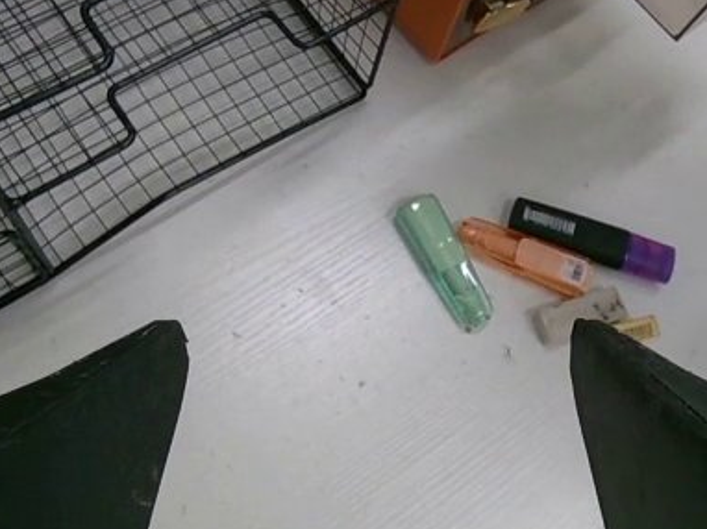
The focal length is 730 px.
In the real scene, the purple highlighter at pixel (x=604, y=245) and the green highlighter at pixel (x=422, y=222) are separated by 11.2 centimetres, point to point.
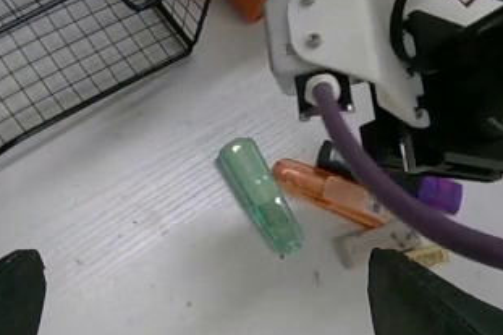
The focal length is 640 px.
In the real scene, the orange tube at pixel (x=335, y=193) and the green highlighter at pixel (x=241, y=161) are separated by 6.8 centimetres, point to point.
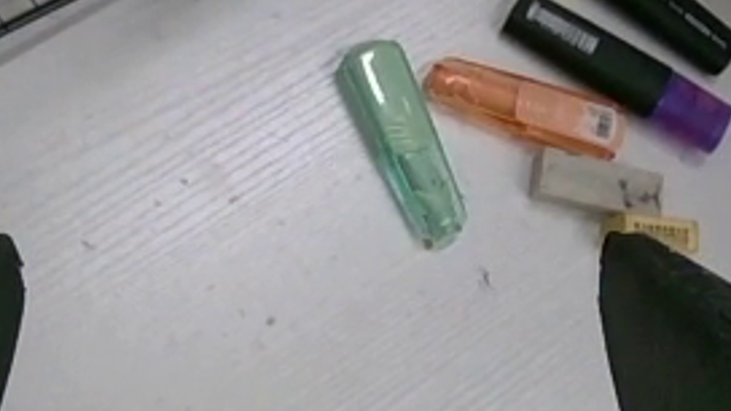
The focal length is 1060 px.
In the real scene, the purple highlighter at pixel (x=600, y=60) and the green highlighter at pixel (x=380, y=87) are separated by 9.9 centimetres, point to point.
